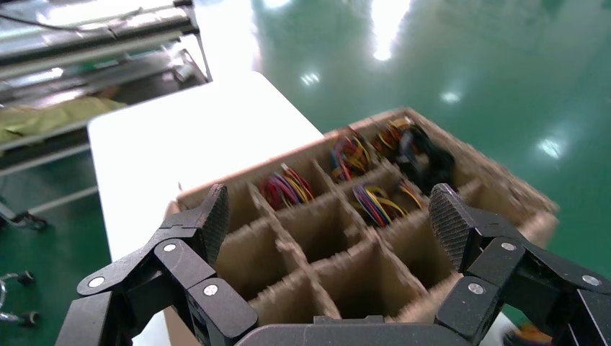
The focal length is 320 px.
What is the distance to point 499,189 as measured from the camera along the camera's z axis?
40.0 cm

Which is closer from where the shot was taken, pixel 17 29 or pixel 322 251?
pixel 322 251

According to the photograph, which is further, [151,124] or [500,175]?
[151,124]

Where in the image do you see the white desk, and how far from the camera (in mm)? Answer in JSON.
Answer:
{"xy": [172, 144], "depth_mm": 875}

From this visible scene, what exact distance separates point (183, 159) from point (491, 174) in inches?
28.16

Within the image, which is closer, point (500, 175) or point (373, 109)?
point (500, 175)

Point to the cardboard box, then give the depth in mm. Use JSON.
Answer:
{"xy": [361, 238], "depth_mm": 389}

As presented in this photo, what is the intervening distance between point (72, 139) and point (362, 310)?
1493mm

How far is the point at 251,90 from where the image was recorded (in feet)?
3.446

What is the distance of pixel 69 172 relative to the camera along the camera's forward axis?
5.996 ft

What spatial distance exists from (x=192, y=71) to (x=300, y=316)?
1620mm

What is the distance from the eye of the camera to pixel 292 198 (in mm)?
411

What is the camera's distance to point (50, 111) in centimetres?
128.0

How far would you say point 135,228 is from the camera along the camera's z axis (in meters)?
0.689

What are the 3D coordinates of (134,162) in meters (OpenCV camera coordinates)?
(-0.460, -0.037, 0.829)

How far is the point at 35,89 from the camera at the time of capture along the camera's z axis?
1.636m

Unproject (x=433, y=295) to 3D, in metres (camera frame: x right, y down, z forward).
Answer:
(0.123, 0.116, 0.306)

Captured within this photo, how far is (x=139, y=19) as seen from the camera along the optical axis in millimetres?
1219

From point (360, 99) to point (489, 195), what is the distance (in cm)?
199.3
